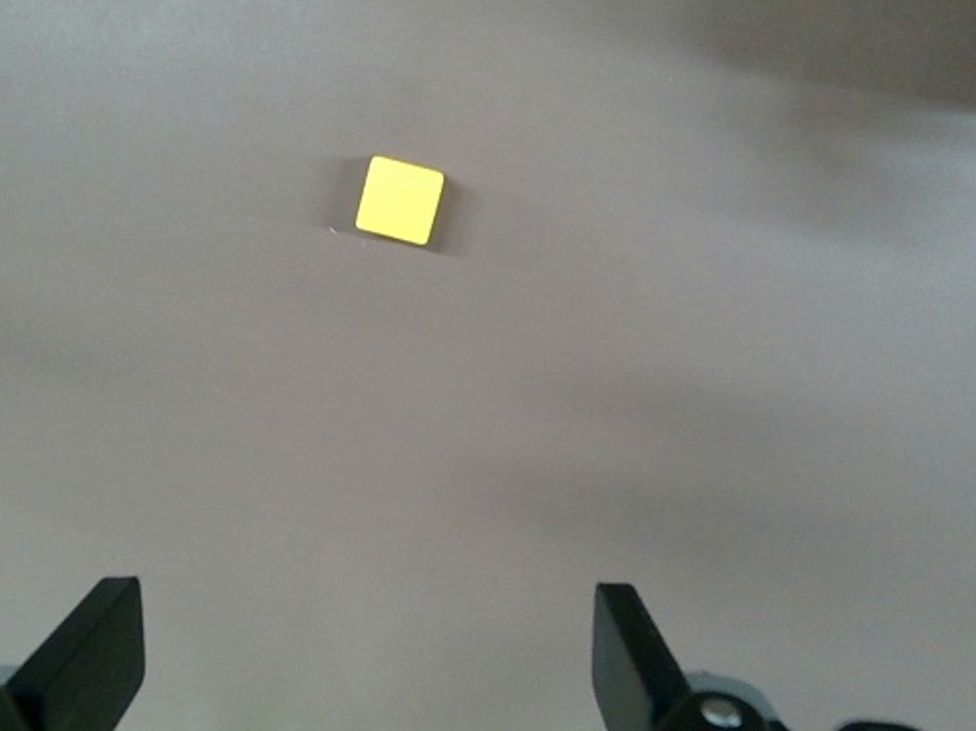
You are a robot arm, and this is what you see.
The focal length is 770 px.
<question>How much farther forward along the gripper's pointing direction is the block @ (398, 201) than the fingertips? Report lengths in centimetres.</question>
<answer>Still 36.6 cm.</answer>
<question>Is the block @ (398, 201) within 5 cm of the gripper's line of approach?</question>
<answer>no</answer>
